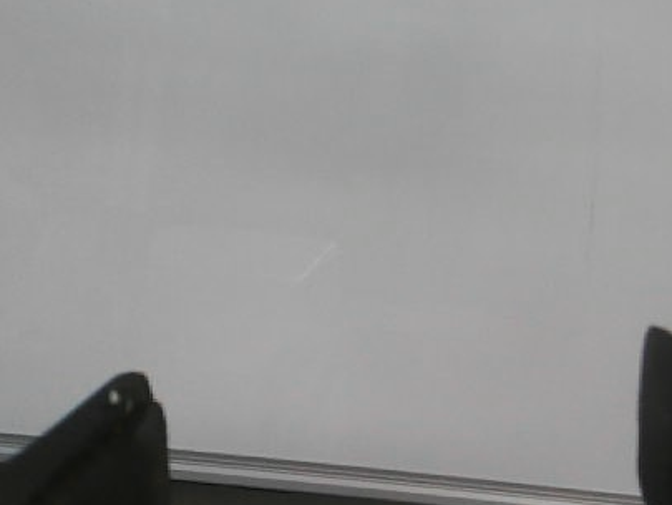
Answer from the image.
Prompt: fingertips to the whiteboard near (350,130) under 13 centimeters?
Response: No.

